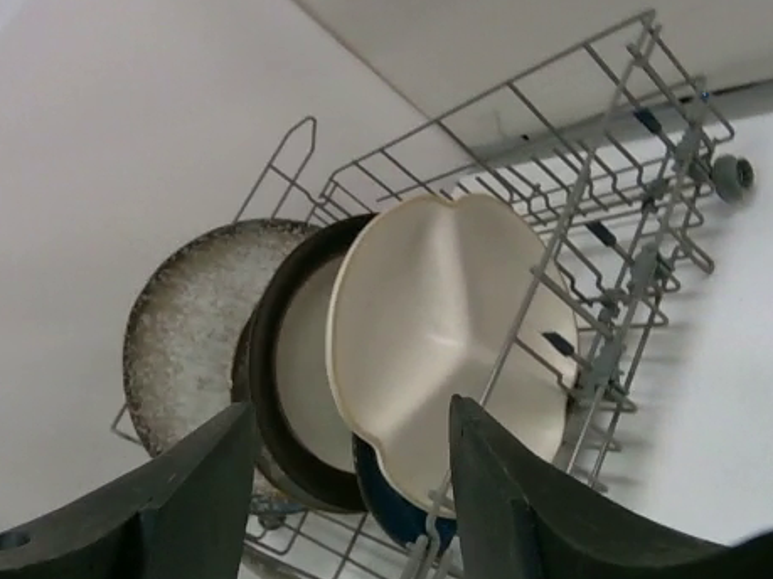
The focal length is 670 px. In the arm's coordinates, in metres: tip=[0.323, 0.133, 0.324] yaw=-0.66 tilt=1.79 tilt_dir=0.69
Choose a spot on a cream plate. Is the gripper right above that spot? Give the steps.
Cream plate: at (440, 322)
Going straight down, the gripper lands: below the picture
Offset right in the picture: about -0.061 m
Offset up in the picture: about 0.245 m
Picture right, in the arm's axes = (cos(yaw), sin(yaw)) = (cos(-0.66), sin(-0.66)) = (0.790, -0.613)
Picture up, in the arm's axes = (-sin(yaw), cos(yaw)) = (0.613, 0.790)
Move = offset right * picture right + offset up * picture up = -0.061 * (0.790, -0.613) + 0.245 * (0.613, 0.790) = (0.102, 0.231) m
New position = tip + move = (0.323, 0.133) + (0.102, 0.231) = (0.425, 0.364) m
Length of the move = sqrt(0.102^2 + 0.231^2) = 0.253 m
Lined up (within 0.02 m)? 0.253 >= 0.02, so no
